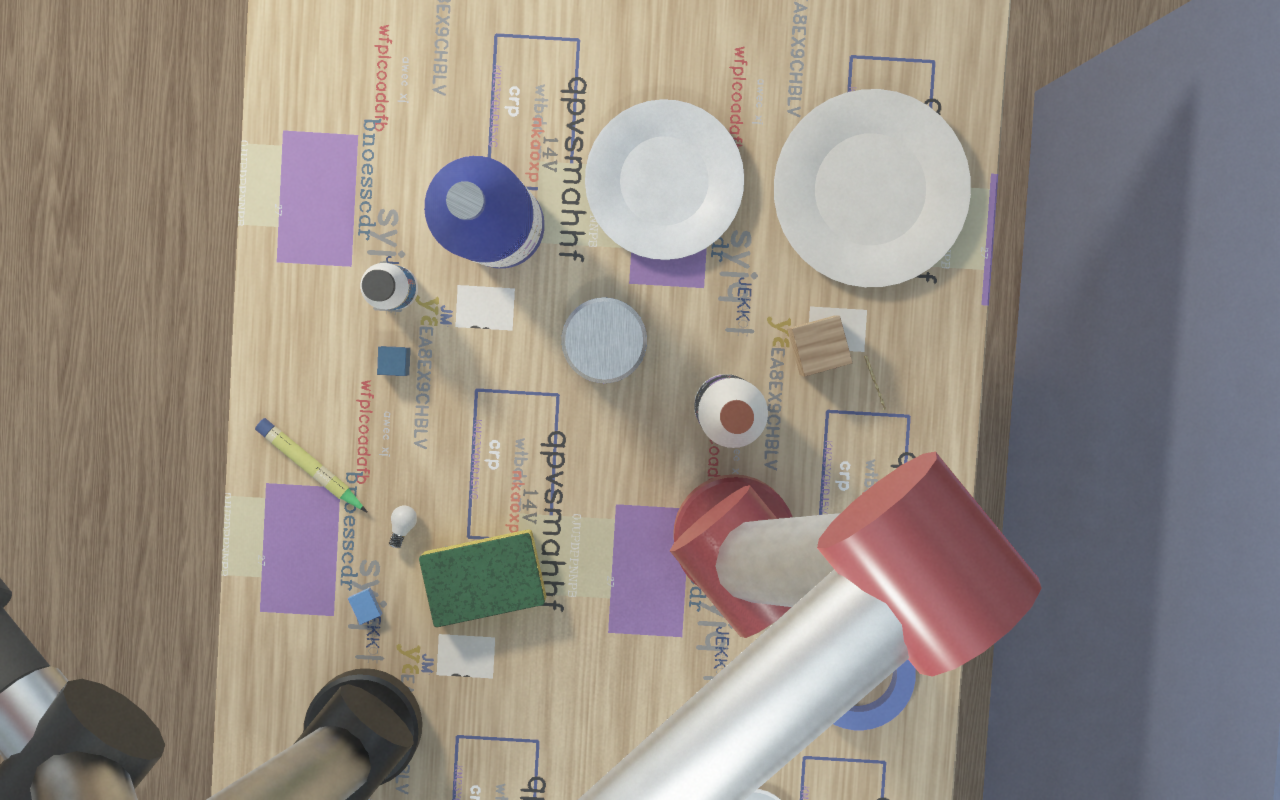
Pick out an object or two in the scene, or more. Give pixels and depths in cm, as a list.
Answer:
- plate (872, 188): 151.5 cm
- sponge (482, 578): 150.8 cm

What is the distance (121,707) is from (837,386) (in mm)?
749

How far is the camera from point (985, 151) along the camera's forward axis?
1517mm

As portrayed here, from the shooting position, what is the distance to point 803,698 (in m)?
0.92

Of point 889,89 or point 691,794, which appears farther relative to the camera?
point 889,89

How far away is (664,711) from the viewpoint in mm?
1547

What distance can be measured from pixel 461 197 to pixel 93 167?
1.45m

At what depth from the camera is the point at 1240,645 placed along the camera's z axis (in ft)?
4.88

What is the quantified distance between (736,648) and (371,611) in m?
0.37

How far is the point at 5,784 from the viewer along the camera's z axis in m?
1.09

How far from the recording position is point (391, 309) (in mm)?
1484

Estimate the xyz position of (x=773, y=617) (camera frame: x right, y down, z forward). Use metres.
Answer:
(0.117, 0.190, 1.318)

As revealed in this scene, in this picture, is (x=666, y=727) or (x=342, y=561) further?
(x=342, y=561)

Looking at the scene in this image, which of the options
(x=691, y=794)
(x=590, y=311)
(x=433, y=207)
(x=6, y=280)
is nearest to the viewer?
(x=691, y=794)

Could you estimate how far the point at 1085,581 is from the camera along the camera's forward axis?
78.86 inches

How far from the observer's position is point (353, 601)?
152.9cm

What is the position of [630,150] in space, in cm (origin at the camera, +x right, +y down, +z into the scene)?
(-1.0, -25.0, 151.3)

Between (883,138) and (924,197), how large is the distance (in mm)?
72
